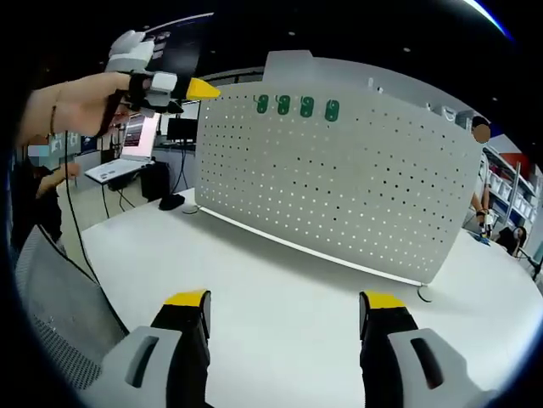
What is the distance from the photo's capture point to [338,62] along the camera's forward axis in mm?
2087

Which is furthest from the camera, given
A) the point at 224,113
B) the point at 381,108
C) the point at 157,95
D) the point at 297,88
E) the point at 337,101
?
the point at 224,113

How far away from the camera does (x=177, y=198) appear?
0.544m

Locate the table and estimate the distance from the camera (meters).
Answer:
[280,280], 0.318 meters

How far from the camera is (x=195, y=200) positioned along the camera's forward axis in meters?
0.533

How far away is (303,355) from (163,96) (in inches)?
15.78

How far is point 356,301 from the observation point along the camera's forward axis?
0.283m

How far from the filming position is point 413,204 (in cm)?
28.4

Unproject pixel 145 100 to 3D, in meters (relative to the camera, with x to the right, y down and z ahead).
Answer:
(-0.185, -0.146, 0.156)

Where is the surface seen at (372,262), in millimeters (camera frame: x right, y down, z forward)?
(202, 120, 355)

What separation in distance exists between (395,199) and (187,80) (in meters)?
0.411

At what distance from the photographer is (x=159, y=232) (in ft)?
1.237

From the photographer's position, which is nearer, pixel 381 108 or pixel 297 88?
pixel 381 108

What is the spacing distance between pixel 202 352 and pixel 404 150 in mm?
380

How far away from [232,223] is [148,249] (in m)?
0.241

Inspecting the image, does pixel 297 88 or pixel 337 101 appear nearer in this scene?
pixel 337 101

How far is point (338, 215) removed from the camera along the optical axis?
1.177 feet

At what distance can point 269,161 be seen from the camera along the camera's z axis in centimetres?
38.7
